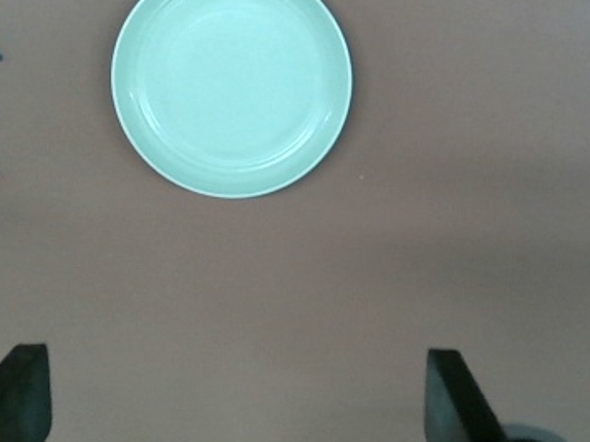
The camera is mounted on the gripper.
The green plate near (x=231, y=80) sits 0.402 m from the gripper's fingertips.
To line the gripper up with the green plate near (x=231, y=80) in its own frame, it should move 0.032 m to the left and 0.057 m up.
